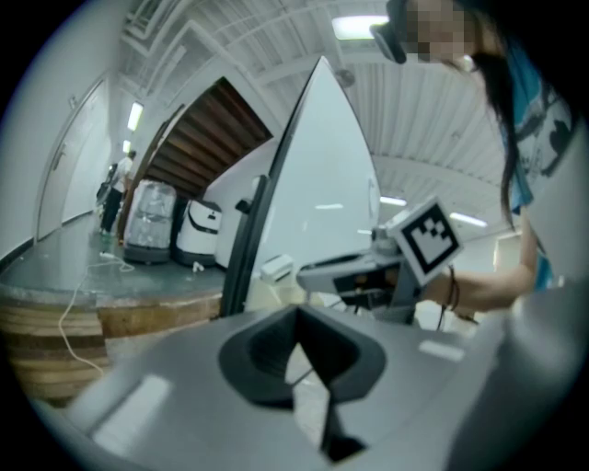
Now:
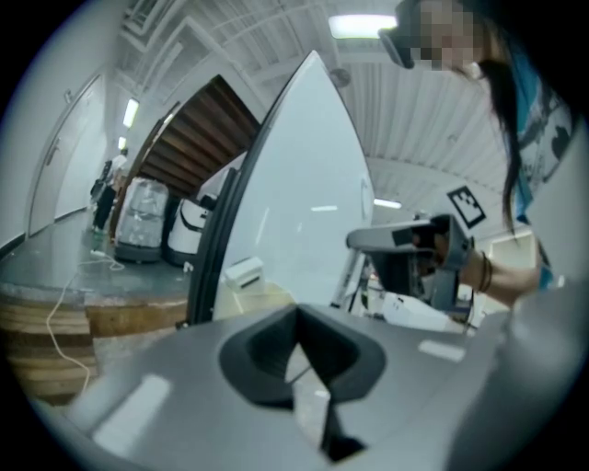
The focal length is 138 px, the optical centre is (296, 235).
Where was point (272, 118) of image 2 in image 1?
[293, 127]
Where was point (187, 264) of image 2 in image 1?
[196, 264]
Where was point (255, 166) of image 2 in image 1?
[281, 172]
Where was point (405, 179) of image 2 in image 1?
[410, 177]
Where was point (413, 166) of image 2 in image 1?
[418, 164]
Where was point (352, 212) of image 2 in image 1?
[361, 212]
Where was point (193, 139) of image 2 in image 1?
[199, 141]
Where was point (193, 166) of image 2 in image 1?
[199, 168]
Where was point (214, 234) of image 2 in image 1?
[250, 233]
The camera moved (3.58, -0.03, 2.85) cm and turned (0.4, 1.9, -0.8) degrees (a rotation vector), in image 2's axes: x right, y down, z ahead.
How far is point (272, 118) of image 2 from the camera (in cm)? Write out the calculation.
In image 1: (293, 127)
Lens distortion: too large to triangulate
Depth ≈ 22.3 cm
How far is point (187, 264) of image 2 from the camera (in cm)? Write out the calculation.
In image 1: (196, 264)
Lens distortion: too large to triangulate
Depth ≈ 166.3 cm
